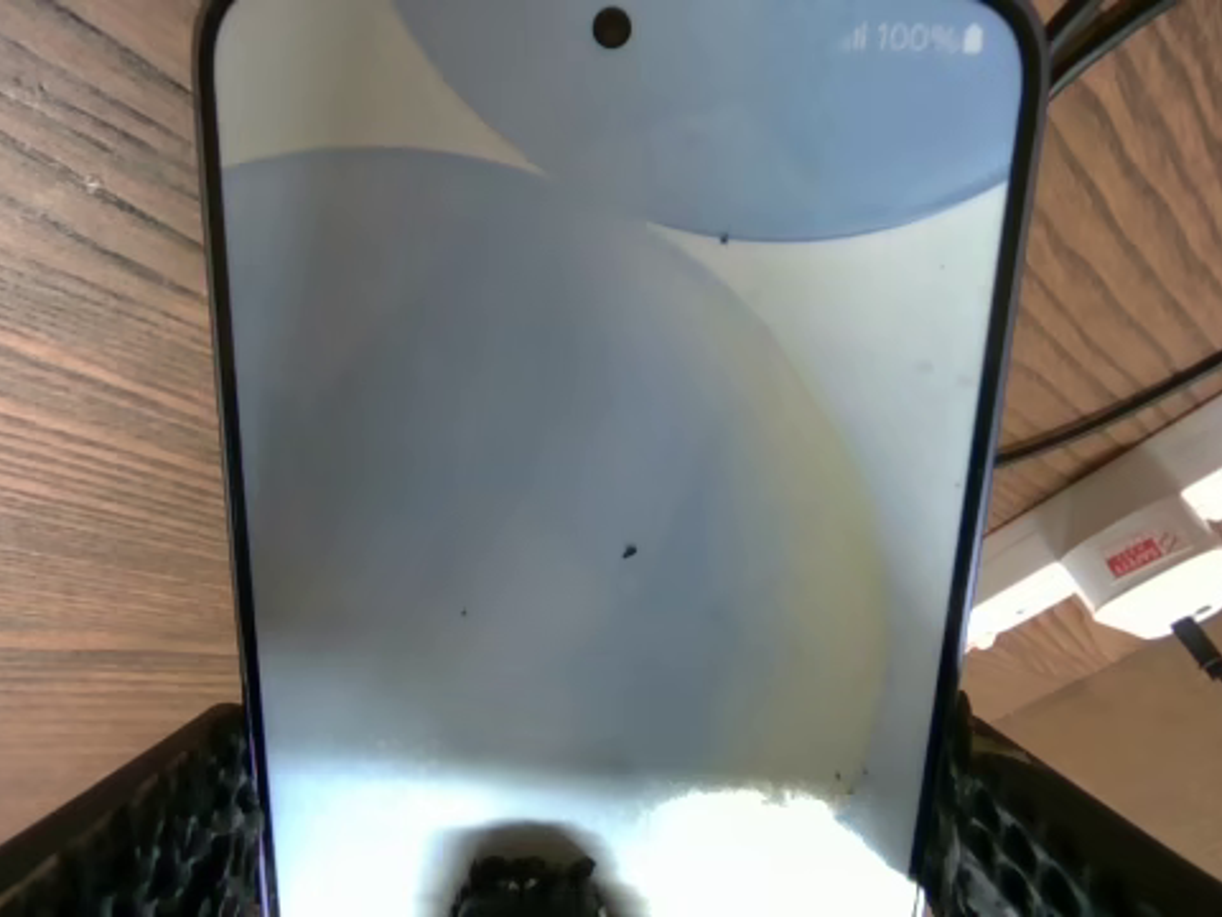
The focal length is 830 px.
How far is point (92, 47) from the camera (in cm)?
11.1
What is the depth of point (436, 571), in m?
0.081
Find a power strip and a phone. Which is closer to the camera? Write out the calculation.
Power strip: at (1118, 546), depth ≈ 30.1 cm
Phone: at (619, 233), depth ≈ 7.1 cm
Compare the depths: 7.1 < 30.1
Answer: phone
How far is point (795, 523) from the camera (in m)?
0.078
